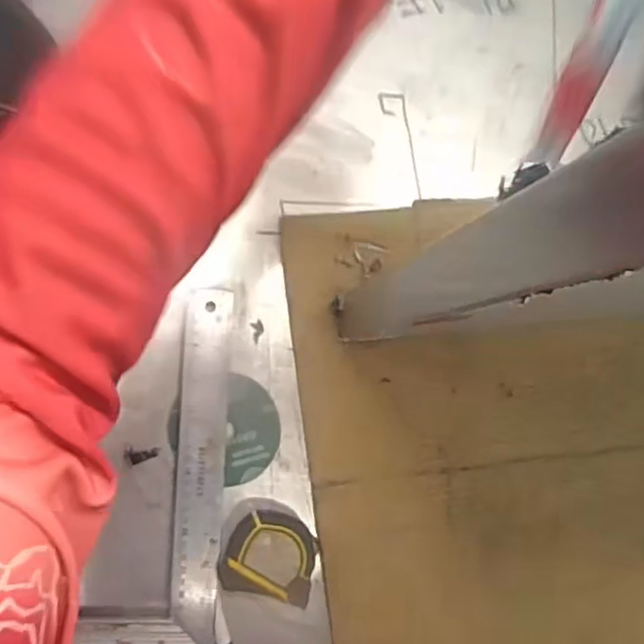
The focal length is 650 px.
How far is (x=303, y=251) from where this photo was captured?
571 mm

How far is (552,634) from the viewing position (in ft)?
1.88

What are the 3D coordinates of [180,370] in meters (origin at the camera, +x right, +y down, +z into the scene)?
(-0.118, 0.041, 0.534)

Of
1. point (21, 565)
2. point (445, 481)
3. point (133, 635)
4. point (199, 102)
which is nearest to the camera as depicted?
point (21, 565)

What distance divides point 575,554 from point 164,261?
521 millimetres

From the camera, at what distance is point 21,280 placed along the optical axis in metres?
0.19

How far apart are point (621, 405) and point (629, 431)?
0.085 ft

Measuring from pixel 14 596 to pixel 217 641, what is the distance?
1.249 feet

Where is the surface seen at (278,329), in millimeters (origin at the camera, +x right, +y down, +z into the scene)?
(-38, 8, 564)

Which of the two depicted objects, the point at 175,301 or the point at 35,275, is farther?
the point at 175,301

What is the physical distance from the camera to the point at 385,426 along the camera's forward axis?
0.56 meters

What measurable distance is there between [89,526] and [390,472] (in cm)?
36.5

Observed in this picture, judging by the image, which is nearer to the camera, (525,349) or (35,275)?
(35,275)

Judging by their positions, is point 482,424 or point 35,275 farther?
point 482,424

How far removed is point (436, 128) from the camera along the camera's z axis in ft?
2.01

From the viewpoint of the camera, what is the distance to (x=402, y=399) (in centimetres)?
57.0

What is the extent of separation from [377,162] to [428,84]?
8.7cm

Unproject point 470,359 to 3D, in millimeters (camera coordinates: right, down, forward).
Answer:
(131, 35, 587)

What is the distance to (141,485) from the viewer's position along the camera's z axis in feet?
1.70

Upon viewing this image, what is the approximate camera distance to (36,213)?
19.2cm

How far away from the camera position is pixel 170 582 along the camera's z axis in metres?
0.50

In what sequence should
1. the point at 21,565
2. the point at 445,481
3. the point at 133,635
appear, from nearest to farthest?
the point at 21,565, the point at 133,635, the point at 445,481

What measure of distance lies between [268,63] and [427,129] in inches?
16.82
